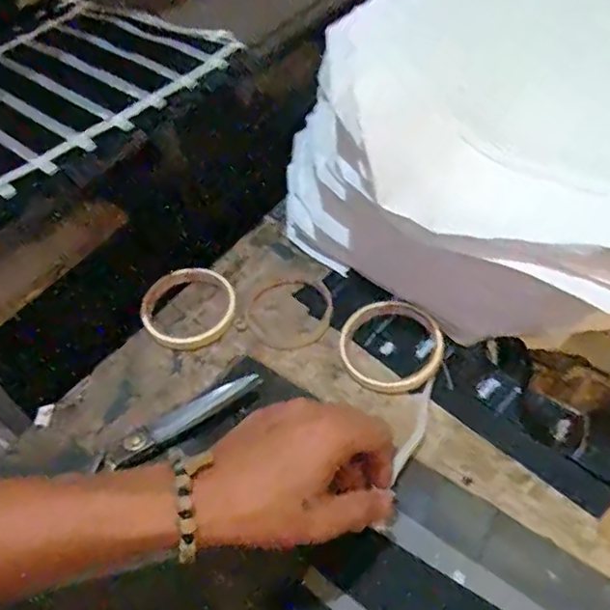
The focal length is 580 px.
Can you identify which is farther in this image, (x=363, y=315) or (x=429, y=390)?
(x=363, y=315)

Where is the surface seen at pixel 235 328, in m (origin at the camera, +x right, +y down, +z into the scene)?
(-0.066, 0.022, 0.538)

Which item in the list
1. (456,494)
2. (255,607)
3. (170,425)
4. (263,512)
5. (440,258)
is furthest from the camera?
(440,258)

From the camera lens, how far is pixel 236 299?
557 millimetres

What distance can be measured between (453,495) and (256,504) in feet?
0.60

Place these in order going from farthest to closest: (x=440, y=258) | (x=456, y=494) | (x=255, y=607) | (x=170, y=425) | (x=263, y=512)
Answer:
(x=440, y=258) → (x=170, y=425) → (x=456, y=494) → (x=255, y=607) → (x=263, y=512)

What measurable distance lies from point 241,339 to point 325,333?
0.08 metres

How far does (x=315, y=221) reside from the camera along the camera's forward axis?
0.59m

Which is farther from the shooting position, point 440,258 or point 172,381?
point 440,258

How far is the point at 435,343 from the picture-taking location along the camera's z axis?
1.654ft

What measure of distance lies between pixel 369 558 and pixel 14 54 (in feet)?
1.96

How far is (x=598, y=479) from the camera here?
419 millimetres

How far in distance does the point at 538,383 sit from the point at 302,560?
0.774 feet

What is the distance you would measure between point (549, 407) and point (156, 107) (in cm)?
40.5

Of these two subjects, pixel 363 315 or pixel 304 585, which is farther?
pixel 363 315

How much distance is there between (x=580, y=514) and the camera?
0.41m

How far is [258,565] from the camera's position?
39.1cm

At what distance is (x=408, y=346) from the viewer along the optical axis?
509mm

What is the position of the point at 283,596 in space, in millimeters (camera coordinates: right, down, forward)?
(-15, 194, 381)

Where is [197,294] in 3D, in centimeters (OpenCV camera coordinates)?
(-10.8, -1.0, 57.3)

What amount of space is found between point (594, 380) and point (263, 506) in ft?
1.01

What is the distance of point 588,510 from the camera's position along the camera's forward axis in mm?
410

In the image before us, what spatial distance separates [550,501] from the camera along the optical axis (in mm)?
418
